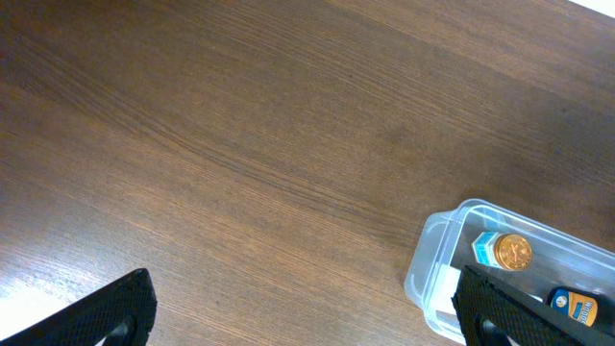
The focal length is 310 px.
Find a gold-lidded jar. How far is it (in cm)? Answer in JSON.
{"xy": [513, 254], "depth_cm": 33.9}
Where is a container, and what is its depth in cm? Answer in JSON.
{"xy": [571, 263], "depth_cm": 39.6}
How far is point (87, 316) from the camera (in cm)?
6.7
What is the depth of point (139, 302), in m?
0.087
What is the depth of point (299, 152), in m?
0.403
